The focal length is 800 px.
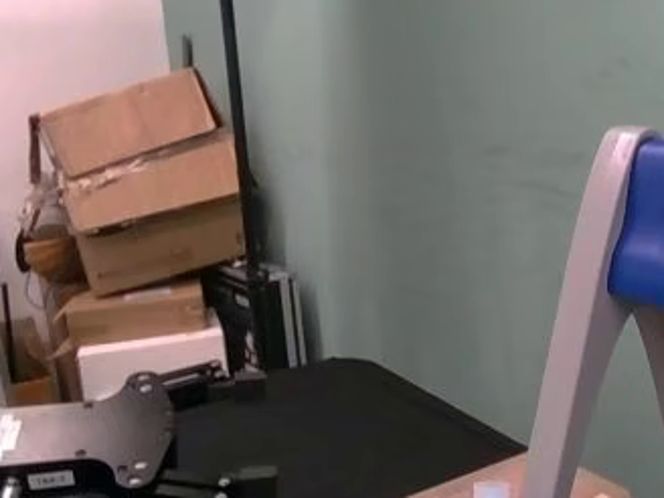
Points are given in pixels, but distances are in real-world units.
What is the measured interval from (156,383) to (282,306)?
50.66 inches

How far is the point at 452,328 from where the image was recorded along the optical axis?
48.95 inches

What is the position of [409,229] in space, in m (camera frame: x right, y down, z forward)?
(0.131, -0.032, 1.318)

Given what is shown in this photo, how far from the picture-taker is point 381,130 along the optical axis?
1.352m

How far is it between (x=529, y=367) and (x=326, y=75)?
0.714 metres

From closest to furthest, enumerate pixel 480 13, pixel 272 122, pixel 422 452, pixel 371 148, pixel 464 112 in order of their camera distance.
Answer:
pixel 422 452
pixel 480 13
pixel 464 112
pixel 371 148
pixel 272 122

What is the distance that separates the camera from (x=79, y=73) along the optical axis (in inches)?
99.01

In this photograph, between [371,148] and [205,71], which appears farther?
[205,71]

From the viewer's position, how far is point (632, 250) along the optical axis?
1.060ft

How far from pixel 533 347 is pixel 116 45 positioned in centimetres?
189.9

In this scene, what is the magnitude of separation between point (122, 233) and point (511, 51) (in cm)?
107.9

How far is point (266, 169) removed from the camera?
190.2cm

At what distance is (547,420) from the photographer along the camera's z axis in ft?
1.128

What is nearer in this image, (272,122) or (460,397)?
(460,397)

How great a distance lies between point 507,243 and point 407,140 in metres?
0.289

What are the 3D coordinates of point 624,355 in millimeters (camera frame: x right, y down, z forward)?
(339, 123, 890)

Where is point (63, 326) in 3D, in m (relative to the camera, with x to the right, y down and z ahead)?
(-0.563, 0.166, 1.779)

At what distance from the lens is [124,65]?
2551mm

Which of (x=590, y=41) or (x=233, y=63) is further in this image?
(x=233, y=63)

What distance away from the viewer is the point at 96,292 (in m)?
1.833

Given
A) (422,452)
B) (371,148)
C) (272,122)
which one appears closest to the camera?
(422,452)

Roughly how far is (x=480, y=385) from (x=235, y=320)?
76.6 centimetres

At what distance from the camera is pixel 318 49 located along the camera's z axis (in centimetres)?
153.2
